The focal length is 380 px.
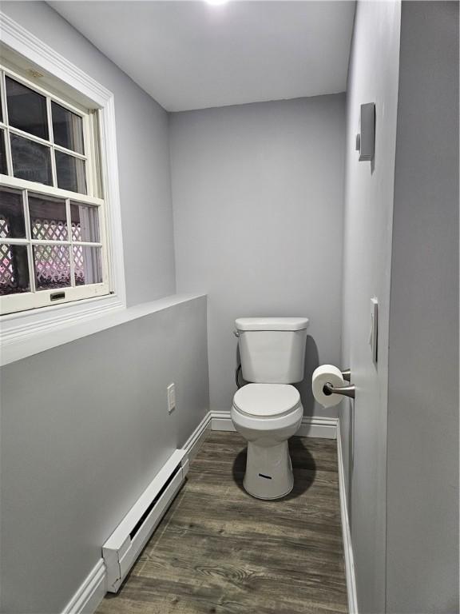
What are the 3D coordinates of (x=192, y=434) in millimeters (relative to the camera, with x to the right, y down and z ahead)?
(-246, 827, 2473)

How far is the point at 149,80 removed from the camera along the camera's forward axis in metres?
2.17

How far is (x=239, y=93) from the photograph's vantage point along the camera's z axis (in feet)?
7.80

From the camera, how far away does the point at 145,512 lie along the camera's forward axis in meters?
1.71

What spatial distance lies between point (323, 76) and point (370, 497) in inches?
86.0

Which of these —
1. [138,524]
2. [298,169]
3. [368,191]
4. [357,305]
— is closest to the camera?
[368,191]

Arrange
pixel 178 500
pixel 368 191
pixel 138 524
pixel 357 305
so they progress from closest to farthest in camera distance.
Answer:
pixel 368 191, pixel 357 305, pixel 138 524, pixel 178 500

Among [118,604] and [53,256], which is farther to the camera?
[53,256]

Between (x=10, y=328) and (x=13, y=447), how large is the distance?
1.73 feet

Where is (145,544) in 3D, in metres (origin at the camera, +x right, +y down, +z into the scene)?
(-0.37, 1.06, 1.70)

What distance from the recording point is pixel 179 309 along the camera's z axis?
225cm

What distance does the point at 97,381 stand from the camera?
1437mm

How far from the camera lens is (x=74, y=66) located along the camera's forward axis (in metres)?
1.69

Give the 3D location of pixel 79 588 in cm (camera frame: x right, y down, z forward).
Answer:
(-52, 98, 133)

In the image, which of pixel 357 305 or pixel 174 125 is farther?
pixel 174 125

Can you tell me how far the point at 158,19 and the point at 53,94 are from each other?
1.82ft

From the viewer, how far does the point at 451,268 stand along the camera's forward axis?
56 cm

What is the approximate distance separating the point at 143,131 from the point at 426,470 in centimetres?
231

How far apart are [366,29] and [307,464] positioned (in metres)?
2.15

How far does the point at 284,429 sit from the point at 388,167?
5.08 ft

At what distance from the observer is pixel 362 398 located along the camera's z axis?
1.09 meters

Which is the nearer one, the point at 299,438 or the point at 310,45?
the point at 310,45

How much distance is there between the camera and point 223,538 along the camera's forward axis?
1734 millimetres
